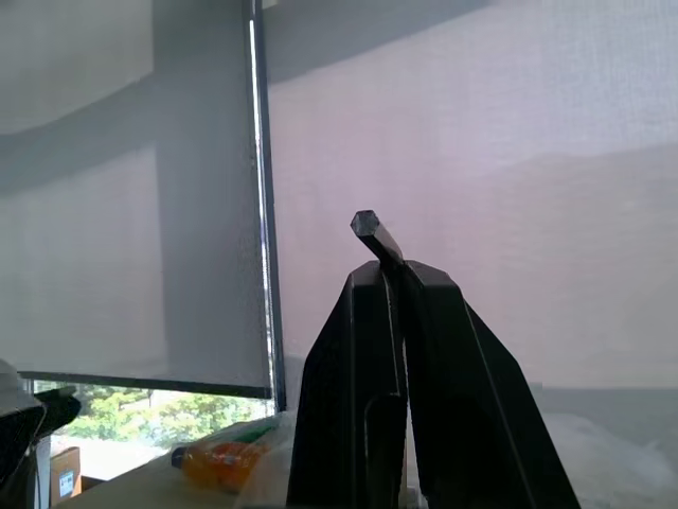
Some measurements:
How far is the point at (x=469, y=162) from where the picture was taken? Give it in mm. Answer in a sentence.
In camera coordinates, the point at (x=469, y=162) has a depth of 618 mm.

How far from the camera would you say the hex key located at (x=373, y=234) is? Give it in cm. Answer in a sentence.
The distance between the lens and the hex key located at (x=373, y=234) is 8.1 cm.

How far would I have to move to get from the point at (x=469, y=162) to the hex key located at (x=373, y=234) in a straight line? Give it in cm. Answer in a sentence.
Measured in 3D, the distance from the point at (x=469, y=162) to the hex key located at (x=373, y=234) is 58.5 cm.

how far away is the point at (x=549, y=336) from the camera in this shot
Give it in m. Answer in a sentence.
Along the camera's viewing axis, the point at (x=549, y=336) is 0.571 m out.

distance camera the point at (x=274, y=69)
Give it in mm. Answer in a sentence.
The distance from the camera to the point at (x=274, y=69) is 776 mm.

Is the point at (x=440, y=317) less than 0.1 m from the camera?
yes

